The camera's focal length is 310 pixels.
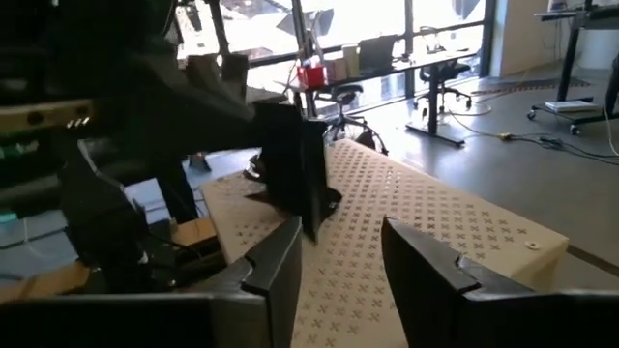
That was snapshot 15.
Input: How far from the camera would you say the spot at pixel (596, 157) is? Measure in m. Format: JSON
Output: {"result_m": 2.29}
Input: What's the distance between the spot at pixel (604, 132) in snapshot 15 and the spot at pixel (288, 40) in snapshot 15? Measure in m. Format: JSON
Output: {"result_m": 2.94}
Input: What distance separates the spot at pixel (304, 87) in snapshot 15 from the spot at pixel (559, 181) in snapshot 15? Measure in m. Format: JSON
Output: {"result_m": 1.82}
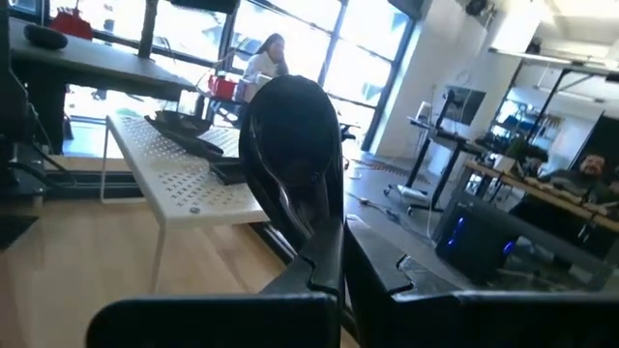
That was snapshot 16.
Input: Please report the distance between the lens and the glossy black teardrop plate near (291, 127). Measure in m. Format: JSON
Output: {"result_m": 0.13}
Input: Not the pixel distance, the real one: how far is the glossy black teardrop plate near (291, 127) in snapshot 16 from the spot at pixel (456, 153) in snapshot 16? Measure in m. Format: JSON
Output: {"result_m": 3.40}
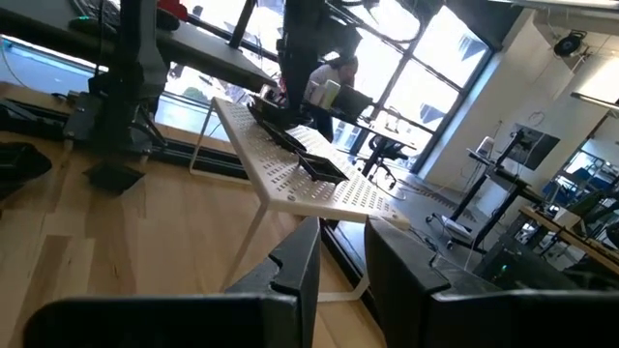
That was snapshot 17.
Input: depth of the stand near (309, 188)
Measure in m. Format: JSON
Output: {"result_m": 0.38}
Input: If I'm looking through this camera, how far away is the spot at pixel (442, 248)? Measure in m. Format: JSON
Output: {"result_m": 3.15}
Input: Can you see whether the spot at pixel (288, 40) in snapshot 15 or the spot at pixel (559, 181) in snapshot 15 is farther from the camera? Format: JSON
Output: {"result": "spot at pixel (288, 40) in snapshot 15"}
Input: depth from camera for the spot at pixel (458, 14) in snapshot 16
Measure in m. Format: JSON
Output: {"result_m": 4.66}
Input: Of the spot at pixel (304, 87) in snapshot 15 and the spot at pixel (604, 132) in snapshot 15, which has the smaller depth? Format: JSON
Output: {"result": "spot at pixel (304, 87) in snapshot 15"}
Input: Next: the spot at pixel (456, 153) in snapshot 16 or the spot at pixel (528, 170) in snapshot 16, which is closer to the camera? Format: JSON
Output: {"result": "spot at pixel (528, 170) in snapshot 16"}
